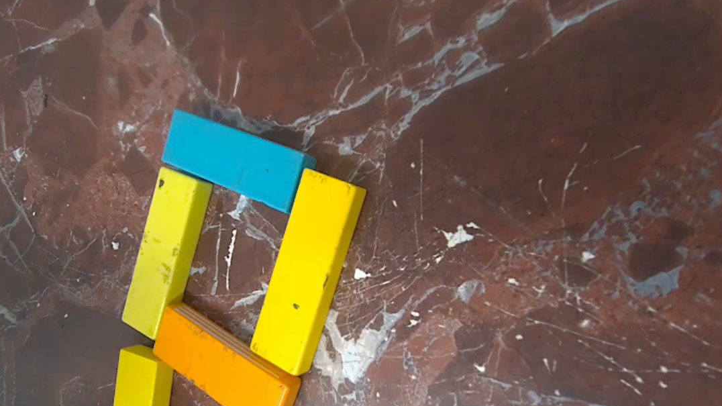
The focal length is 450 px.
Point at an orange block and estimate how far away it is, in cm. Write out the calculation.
Location: (196, 346)
Edges: (208, 394), (241, 343)
Apparent size = sqrt((241 - 208)^2 + (394 - 343)^2) = 61 px
Physical size ≈ 3.2 cm
Depth = focal length * physical size / apparent size = 450 * 3.2 / 61 = 23.6 cm
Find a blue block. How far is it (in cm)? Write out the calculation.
Location: (219, 153)
Edges: (225, 187), (247, 133)
Apparent size = sqrt((247 - 225)^2 + (187 - 133)^2) = 58 px
Physical size ≈ 2.9 cm
Depth = focal length * physical size / apparent size = 450 * 2.9 / 58 = 22.5 cm
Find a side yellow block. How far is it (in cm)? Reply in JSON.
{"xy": [142, 394], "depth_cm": 26.1}
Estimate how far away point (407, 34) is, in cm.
21.7
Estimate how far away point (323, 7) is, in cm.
23.6
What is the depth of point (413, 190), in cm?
21.4
